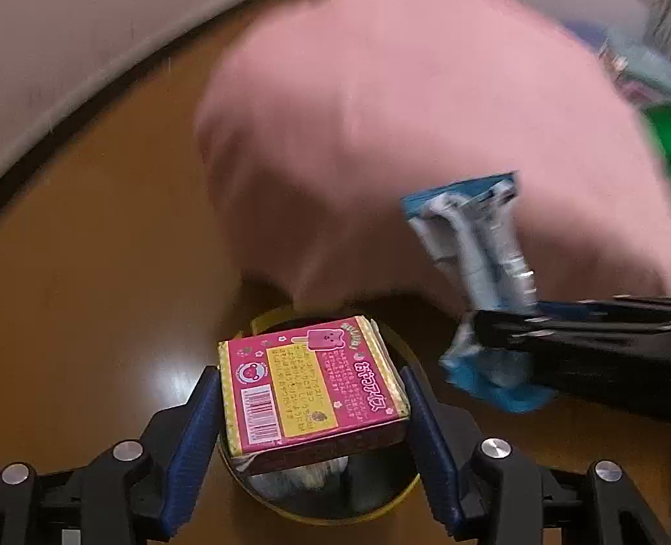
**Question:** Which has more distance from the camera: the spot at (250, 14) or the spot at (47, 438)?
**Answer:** spot at (250, 14)

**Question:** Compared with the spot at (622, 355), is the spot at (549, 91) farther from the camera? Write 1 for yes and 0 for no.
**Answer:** 1

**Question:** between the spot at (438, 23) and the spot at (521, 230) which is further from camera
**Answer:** spot at (438, 23)

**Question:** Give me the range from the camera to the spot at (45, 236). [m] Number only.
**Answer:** 0.638

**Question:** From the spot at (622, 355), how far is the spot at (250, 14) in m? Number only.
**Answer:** 1.872

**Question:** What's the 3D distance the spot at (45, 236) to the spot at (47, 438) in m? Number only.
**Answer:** 0.402

